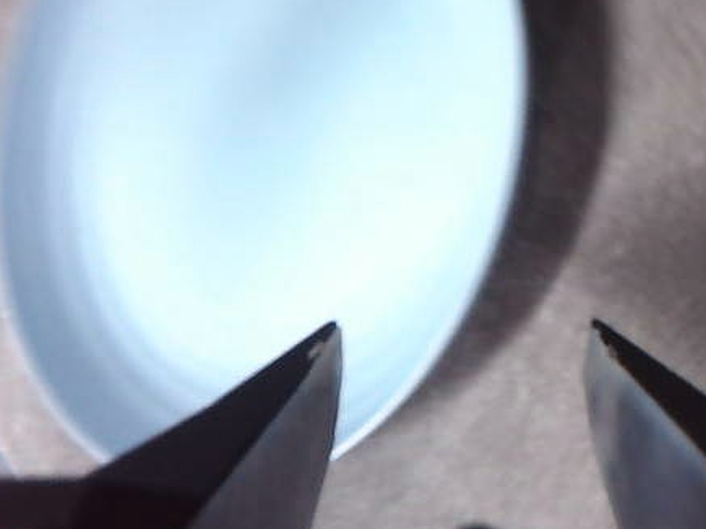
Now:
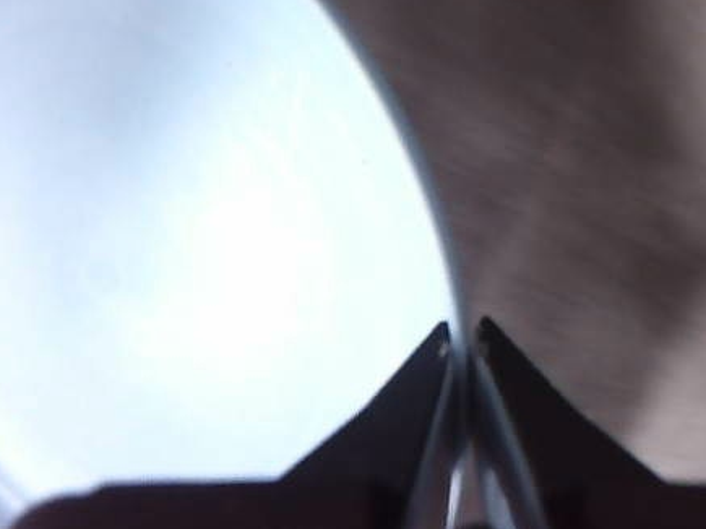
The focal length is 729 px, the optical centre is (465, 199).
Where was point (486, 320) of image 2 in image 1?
on the gripper
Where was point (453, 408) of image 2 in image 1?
on the gripper
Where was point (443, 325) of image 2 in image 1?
on the gripper
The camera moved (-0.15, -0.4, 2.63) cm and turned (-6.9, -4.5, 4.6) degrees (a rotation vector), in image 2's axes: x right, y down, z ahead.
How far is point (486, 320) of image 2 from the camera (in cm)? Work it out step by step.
Same point in image 1: it moves with the camera, so can't triangulate
Depth ≈ 13.0 cm
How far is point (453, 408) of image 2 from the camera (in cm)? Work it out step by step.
Same point in image 1: it moves with the camera, so can't triangulate
Depth ≈ 10.9 cm
